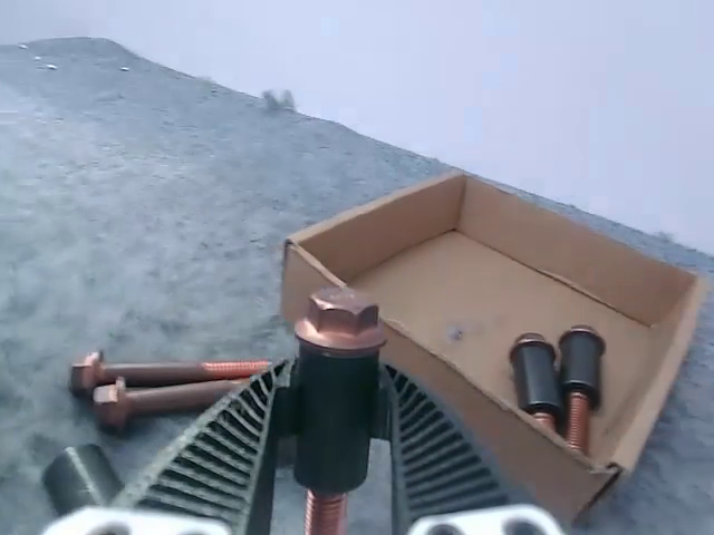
[request] From the camera, how far is the sleeved bolt at (335, 379)? Report lengths in cm. Return JSON.
[reply] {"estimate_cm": 10.5}
[request] From where this photo was taken, how far away is pixel (523, 448)? Report lengths in cm. Return JSON.
[reply] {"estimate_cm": 17.2}
[request] Is pixel (629, 290) less than 60 centimetres away from where the picture was taken? Return JSON.
[reply] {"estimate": true}
[request] Give the depth of pixel (129, 168) relative to the camera. Report lengths in cm. Return JSON.
[reply] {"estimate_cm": 34.6}
[request] nearer the camera? pixel (325, 385) or pixel (355, 49)
Return JSON.
[reply] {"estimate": "pixel (325, 385)"}
